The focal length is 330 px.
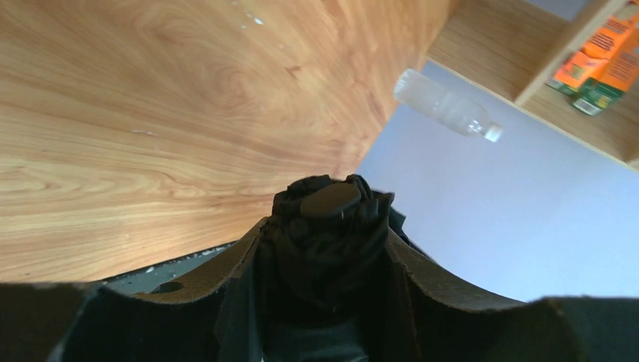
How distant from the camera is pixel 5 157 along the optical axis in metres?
0.135

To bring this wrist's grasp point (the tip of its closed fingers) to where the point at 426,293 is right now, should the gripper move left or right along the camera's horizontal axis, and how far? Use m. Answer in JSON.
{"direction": "right", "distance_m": 0.022}

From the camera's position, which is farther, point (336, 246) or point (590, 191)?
point (590, 191)

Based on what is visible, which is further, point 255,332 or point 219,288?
point 255,332

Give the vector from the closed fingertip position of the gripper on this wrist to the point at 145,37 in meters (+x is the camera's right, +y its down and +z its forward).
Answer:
(-0.085, -0.088, 0.006)

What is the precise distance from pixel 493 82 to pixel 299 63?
1.685 ft

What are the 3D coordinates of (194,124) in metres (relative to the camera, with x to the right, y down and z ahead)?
(-0.089, -0.040, 0.221)

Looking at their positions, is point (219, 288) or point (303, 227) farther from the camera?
point (303, 227)

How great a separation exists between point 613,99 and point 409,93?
0.334m

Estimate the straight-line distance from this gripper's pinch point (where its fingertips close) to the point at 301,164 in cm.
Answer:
29.8

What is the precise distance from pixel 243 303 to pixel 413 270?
0.148ft

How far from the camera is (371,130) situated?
2.204ft

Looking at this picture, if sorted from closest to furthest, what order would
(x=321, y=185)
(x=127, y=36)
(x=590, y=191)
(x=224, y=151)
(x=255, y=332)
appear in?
(x=255, y=332) → (x=321, y=185) → (x=127, y=36) → (x=224, y=151) → (x=590, y=191)

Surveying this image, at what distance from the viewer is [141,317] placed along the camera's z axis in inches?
1.66

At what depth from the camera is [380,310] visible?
10.8 centimetres

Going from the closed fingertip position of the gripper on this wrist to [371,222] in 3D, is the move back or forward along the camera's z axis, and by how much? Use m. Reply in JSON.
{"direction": "back", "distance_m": 0.036}

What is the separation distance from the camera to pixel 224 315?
0.067 metres

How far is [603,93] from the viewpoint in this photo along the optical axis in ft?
1.778

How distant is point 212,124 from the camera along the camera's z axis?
0.775 ft

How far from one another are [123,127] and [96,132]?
1.4 cm

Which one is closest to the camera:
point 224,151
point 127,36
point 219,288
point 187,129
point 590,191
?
point 219,288

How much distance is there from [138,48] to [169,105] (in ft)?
0.135

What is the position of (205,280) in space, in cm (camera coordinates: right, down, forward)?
(-2.9, 2.3, 7.7)

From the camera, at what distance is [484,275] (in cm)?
74.7

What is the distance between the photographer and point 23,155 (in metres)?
0.140

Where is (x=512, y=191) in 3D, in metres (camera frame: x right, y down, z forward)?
(0.423, 0.018, 0.731)

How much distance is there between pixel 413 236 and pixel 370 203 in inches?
28.26
